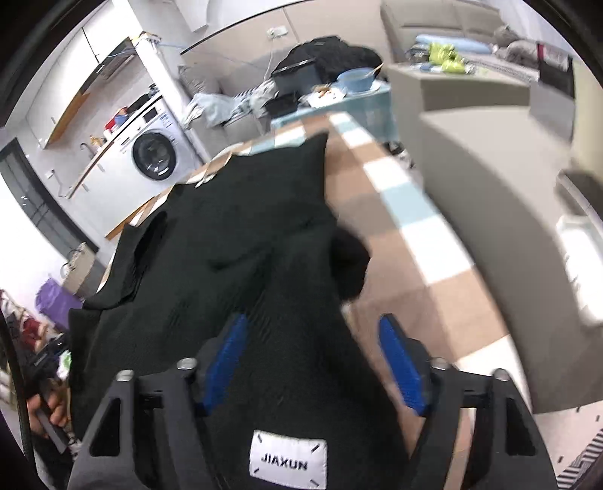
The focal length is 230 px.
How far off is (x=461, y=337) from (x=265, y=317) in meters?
0.145

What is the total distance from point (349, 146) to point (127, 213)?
8.487ft

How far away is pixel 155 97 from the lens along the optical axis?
1.162 meters

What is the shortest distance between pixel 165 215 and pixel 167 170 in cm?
167.1

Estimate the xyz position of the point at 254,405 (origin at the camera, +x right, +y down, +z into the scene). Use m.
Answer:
(-0.042, 0.105, 0.142)

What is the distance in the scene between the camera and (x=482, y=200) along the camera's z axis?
16.8cm

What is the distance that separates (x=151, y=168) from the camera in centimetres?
155.0

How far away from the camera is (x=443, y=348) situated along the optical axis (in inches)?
5.09

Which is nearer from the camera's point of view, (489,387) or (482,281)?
(489,387)

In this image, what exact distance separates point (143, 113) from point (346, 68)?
158.0 centimetres

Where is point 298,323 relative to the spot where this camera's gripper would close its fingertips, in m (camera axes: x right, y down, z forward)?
(-0.011, 0.008, 0.034)

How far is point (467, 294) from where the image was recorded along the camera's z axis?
0.470 feet

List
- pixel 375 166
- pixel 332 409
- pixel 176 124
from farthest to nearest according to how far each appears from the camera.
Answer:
pixel 176 124
pixel 375 166
pixel 332 409

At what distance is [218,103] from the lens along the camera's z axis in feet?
4.057

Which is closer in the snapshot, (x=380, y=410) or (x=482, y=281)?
(x=380, y=410)

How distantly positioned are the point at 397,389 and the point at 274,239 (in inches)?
6.20

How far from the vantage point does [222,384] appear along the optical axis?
78mm

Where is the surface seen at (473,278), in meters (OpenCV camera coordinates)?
(0.126, 0.013, 0.148)

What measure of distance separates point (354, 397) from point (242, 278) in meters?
0.125

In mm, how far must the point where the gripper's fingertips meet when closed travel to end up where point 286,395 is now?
60

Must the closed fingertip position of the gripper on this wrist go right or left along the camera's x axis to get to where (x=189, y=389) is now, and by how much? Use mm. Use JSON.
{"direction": "left", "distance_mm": 43}

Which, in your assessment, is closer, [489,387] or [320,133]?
[489,387]

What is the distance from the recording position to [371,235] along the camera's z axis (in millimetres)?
206

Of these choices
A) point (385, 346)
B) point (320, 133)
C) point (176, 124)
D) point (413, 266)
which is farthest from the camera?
point (176, 124)

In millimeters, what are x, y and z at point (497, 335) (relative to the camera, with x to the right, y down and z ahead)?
(129, 52, 117)

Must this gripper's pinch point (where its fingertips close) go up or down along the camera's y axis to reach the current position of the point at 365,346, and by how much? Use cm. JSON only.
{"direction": "down", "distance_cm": 2.3}

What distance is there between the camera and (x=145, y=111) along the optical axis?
3.916 feet
